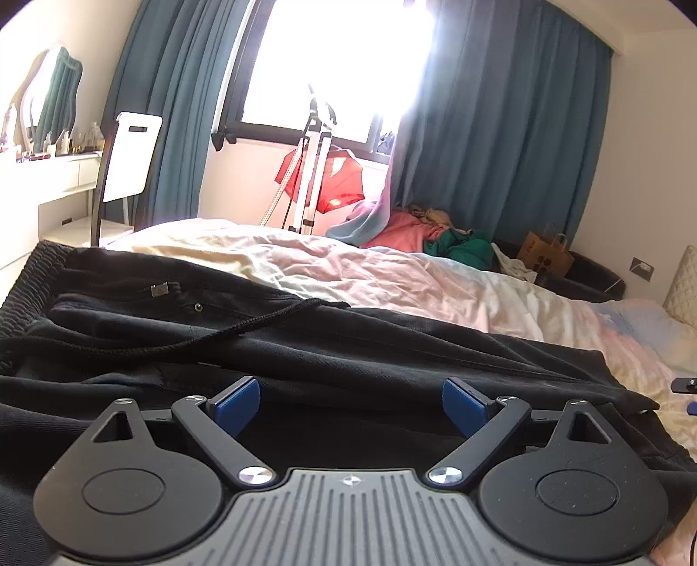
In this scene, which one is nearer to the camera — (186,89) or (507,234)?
(186,89)

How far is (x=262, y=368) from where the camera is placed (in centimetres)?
24.4

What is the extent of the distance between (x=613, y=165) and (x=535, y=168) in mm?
604

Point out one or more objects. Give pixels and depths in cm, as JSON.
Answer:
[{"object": "pastel bed", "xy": [392, 270], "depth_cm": 64.5}]

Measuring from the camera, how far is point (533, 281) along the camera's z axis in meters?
1.42

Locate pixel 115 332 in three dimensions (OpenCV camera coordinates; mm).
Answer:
(-194, 22, 215)

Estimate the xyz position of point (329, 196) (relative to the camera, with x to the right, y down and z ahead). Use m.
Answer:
(-0.102, -0.488, 1.400)

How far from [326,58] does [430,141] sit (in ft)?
2.67

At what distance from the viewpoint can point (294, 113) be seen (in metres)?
1.63

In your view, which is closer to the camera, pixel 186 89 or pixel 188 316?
pixel 188 316

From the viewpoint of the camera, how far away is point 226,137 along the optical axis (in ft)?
4.98

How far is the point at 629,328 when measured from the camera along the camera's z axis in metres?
0.79

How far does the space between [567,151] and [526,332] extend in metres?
1.83

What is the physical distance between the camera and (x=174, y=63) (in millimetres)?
1223

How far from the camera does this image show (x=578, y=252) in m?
1.82

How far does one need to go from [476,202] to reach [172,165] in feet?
5.64

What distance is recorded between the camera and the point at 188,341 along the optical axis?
0.763 ft

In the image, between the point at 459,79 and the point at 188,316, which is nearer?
the point at 188,316
